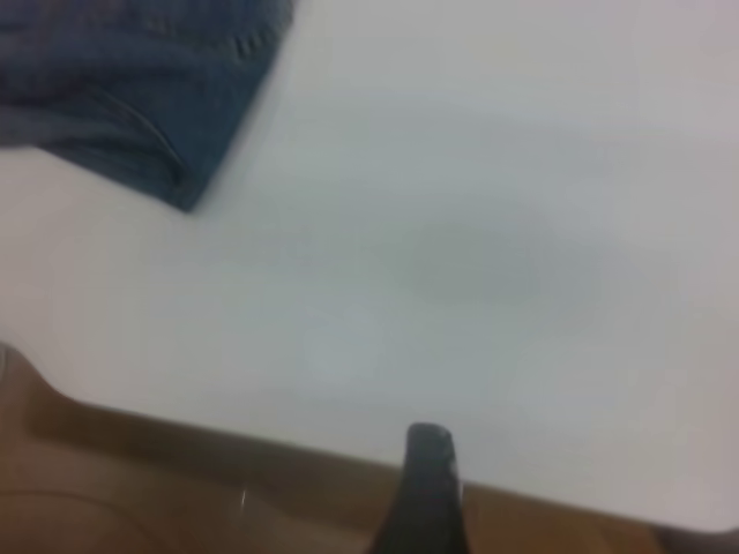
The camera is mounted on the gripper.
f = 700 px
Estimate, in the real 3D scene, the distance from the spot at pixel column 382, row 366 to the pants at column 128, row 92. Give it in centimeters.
Around 25.1cm.
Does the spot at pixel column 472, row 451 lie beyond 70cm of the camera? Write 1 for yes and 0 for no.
0
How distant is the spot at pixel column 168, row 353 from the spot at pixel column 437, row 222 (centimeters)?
About 18.2cm, straight-line.
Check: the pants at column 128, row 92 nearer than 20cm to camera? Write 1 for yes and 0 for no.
0
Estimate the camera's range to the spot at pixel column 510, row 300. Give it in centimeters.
Around 42.3cm.
